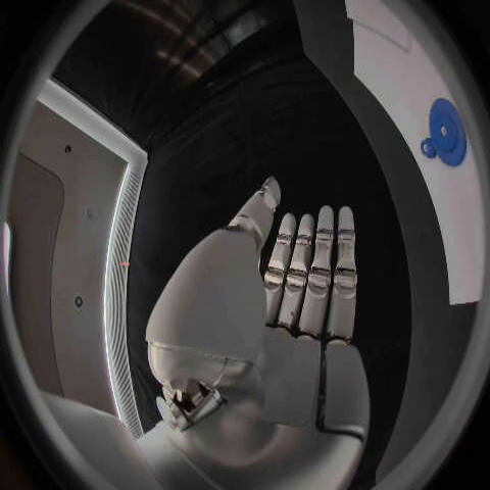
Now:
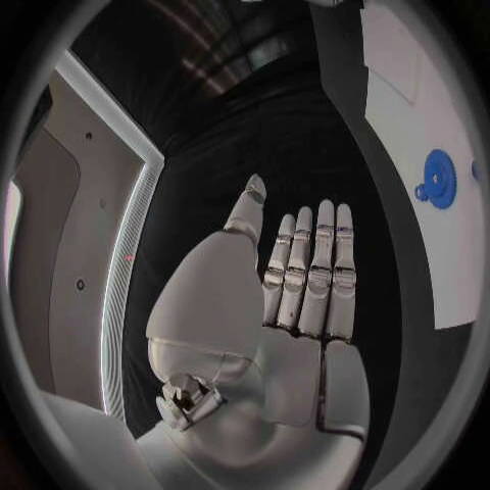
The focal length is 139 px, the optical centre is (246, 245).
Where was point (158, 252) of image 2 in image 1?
[151, 252]
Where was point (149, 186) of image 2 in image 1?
[134, 186]
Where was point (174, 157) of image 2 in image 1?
[157, 151]
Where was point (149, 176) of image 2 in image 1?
[133, 175]
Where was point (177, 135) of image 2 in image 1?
[157, 128]
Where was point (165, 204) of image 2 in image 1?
[153, 201]
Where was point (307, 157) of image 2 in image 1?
[295, 129]
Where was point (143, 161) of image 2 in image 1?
[126, 162]
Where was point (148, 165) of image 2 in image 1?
[131, 165]
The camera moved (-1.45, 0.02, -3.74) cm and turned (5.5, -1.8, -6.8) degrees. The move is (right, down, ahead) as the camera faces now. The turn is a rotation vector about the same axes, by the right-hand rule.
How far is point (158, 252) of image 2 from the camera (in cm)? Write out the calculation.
Same point in image 1: (151, 252)
Lens distortion: too large to triangulate
Depth by eye: about 107.6 cm
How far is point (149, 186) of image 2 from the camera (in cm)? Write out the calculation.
Same point in image 1: (134, 186)
Lens distortion: too large to triangulate
Depth by eye: about 145.7 cm
